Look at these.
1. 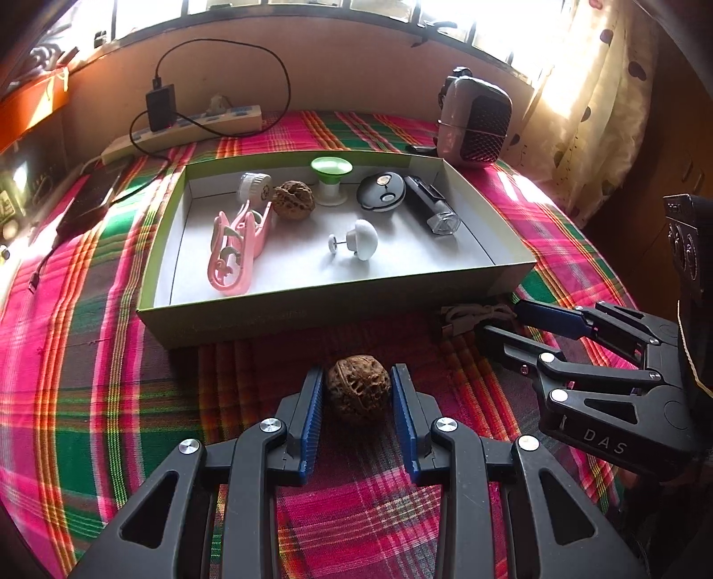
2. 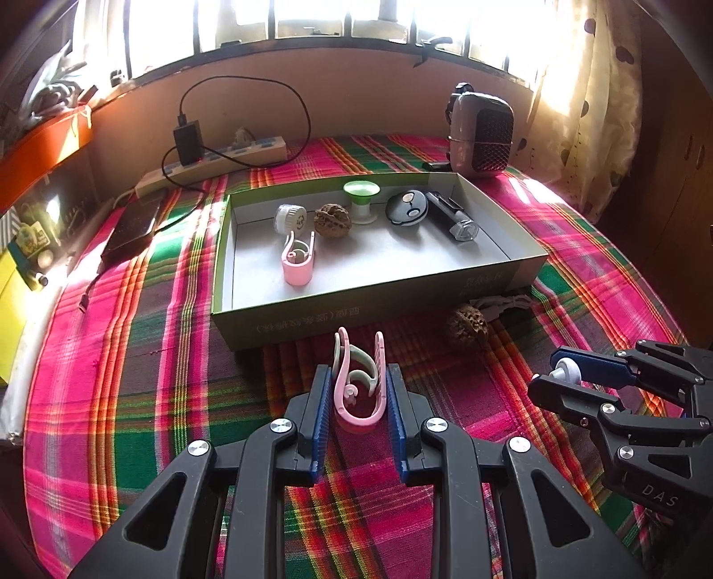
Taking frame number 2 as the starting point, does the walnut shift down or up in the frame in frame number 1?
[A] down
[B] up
A

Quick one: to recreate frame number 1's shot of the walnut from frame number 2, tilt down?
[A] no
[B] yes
A

